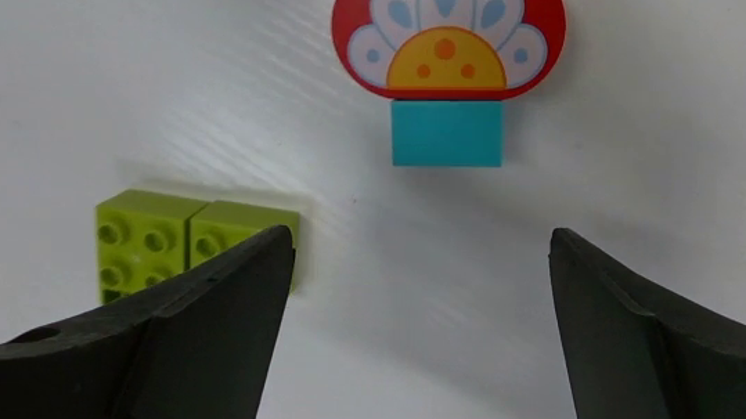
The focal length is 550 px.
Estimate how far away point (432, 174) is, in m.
0.189
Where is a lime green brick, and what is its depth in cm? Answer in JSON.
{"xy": [140, 223], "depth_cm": 18.2}
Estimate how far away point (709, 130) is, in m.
0.177
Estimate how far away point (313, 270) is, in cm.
20.2
